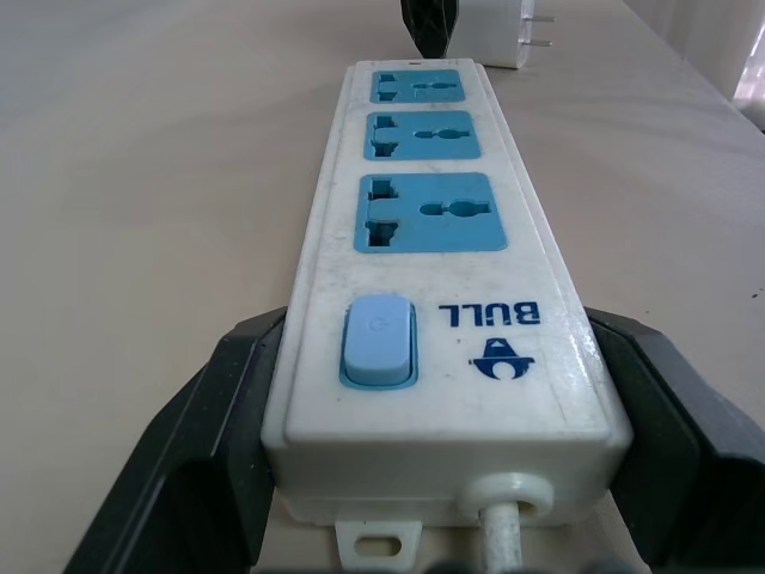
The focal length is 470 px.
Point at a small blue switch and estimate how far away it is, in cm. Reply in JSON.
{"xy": [378, 346], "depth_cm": 7.6}
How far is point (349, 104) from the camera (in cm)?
16.6
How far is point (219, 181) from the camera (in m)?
0.180
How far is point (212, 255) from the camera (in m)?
0.145
